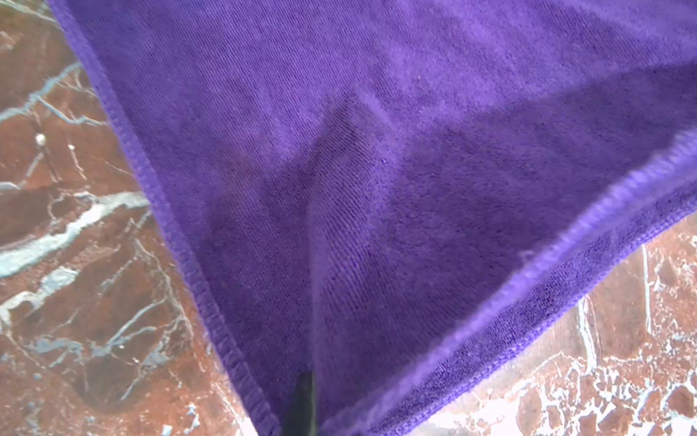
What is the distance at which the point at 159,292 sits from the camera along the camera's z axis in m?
0.164

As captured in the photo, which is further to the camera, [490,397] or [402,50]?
[490,397]

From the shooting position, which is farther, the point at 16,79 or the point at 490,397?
the point at 490,397

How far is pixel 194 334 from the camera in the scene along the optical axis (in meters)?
0.167

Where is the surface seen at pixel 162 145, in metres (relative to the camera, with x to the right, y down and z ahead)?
(-0.084, -0.031, 0.159)

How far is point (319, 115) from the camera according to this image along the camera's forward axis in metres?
0.157

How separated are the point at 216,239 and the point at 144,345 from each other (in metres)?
0.054

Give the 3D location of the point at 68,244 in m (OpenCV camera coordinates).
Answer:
(-0.123, 0.011, 0.156)

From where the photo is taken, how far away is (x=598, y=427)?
21.0 centimetres

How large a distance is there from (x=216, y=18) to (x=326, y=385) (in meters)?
0.147

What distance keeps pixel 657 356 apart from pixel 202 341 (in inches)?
9.39

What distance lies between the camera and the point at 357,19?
156 millimetres

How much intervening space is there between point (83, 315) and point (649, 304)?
0.285 m

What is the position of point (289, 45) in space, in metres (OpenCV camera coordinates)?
(-0.026, -0.071, 0.156)

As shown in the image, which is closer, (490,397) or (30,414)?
(30,414)

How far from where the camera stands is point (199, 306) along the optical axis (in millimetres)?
157

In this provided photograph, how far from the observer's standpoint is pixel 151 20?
0.157 m

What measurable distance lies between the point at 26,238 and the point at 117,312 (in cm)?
4.9

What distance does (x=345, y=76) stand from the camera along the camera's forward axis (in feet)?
0.511

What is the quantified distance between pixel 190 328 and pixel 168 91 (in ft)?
0.328

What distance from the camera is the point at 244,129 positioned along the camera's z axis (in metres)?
0.161
